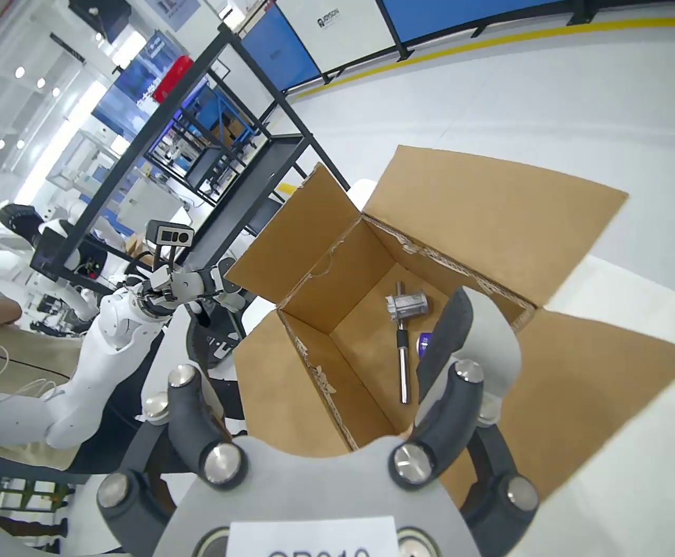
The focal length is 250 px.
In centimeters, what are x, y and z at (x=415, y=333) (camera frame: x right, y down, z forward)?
(14.3, 10.1, 44.3)

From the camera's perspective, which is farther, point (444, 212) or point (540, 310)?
point (444, 212)

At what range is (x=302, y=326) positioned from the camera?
471mm

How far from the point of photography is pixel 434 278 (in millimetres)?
406

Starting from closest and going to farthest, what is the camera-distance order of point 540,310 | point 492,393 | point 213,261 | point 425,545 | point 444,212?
point 425,545 → point 492,393 → point 540,310 → point 444,212 → point 213,261

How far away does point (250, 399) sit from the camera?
0.37m

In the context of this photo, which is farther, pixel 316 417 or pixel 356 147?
pixel 356 147

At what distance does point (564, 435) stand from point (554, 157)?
127.7cm

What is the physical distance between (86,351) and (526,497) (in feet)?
2.12

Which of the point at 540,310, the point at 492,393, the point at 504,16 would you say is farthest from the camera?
the point at 504,16

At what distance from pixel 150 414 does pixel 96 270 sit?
150.5cm

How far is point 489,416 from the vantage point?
0.243ft

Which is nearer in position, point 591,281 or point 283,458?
point 283,458

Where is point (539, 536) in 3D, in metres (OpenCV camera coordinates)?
(0.230, 0.289, 0.251)

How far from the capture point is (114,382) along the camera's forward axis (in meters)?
0.49

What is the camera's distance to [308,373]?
34.9 centimetres

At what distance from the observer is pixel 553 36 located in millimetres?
1273

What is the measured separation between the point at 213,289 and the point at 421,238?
0.33 meters

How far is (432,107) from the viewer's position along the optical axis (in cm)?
155.3

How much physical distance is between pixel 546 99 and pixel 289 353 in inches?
65.31

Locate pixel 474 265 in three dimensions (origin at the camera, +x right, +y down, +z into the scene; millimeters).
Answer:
(156, -11, 280)

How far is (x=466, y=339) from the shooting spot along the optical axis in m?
0.08

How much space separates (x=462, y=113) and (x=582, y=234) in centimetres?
155.3
